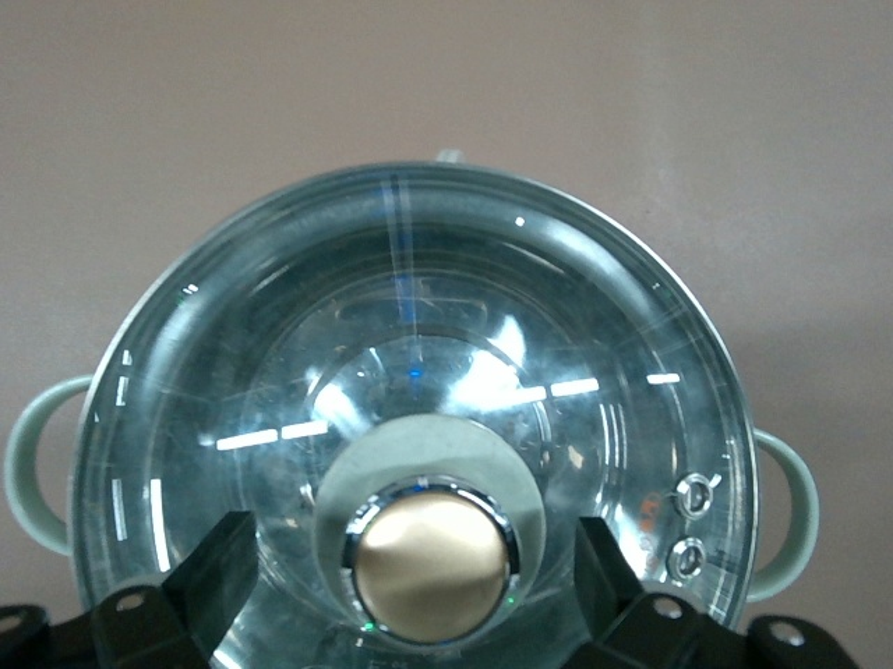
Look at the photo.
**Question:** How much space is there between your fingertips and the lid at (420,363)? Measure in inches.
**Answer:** 2.2

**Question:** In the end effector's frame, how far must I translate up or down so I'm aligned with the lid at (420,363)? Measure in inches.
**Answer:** up by 2.1

